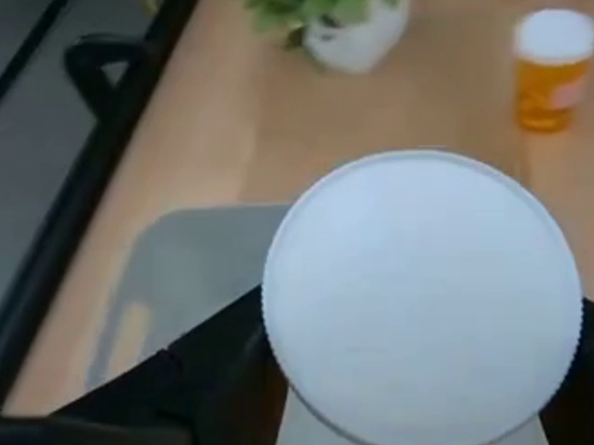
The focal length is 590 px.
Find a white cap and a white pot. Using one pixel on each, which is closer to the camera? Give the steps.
White cap: at (422, 286), depth ≈ 8.2 cm
White pot: at (353, 46), depth ≈ 40.6 cm
Comparison: 8.2 < 40.6
Closer to the camera: white cap
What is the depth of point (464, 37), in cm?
45.1
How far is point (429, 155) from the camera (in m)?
0.09
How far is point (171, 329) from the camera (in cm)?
29.7
